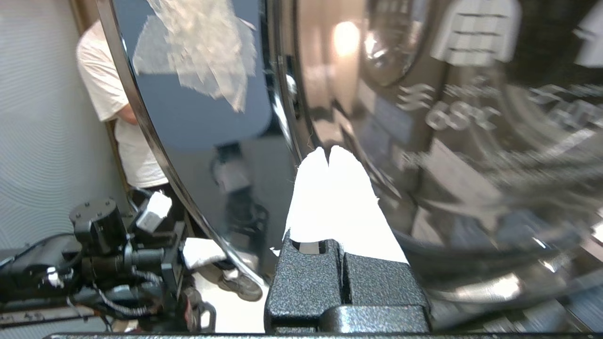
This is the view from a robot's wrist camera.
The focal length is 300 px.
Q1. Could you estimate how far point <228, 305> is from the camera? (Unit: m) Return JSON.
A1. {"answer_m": 1.596}

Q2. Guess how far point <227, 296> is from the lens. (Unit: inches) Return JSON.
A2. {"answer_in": 64.6}

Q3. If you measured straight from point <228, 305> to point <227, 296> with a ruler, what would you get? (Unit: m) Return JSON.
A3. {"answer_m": 0.055}

